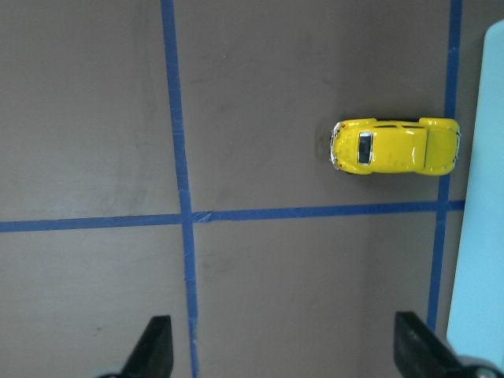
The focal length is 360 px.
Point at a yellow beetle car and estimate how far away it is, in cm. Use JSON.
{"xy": [368, 146], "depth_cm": 29.4}
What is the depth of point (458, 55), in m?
0.309
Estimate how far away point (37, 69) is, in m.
0.301
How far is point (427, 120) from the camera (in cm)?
30.6
